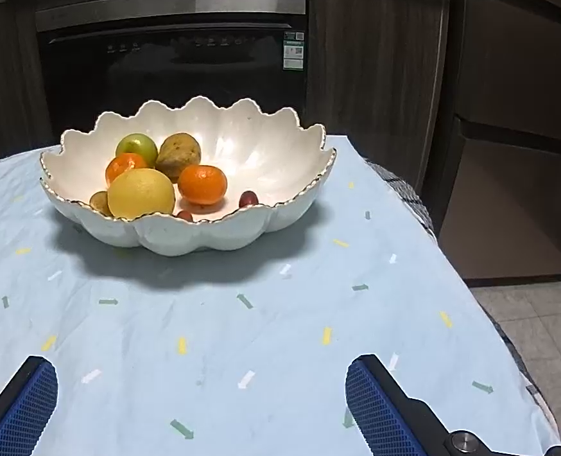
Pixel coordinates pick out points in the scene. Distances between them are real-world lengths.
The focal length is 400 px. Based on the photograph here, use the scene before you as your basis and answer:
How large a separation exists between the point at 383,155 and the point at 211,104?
585 millimetres

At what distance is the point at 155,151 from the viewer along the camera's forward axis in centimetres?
41.9

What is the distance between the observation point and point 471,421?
204mm

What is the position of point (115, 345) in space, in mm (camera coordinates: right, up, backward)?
(-108, -79, -239)

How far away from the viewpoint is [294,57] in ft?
2.63

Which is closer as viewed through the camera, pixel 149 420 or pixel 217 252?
pixel 149 420

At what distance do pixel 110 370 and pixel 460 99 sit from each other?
884 millimetres

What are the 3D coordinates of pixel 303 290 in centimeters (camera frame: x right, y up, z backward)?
(1.8, -4.8, -30.3)

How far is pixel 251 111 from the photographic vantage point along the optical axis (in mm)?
480

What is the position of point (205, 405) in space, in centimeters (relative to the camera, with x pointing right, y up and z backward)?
(-4.0, -10.3, -21.0)

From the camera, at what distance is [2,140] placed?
653 millimetres

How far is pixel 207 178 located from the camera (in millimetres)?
362

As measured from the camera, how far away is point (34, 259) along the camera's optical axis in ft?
0.99

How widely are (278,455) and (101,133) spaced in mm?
394

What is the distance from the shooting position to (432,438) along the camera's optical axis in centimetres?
7.3

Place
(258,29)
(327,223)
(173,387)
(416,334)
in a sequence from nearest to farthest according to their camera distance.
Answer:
1. (173,387)
2. (416,334)
3. (327,223)
4. (258,29)

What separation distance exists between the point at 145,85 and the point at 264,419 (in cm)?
77.8

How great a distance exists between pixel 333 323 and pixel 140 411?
5.64 inches

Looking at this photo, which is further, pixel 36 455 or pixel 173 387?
pixel 173 387

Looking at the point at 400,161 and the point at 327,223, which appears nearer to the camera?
the point at 327,223

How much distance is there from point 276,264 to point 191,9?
641mm

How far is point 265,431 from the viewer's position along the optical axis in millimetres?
198

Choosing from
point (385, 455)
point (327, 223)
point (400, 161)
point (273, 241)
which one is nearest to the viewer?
point (385, 455)
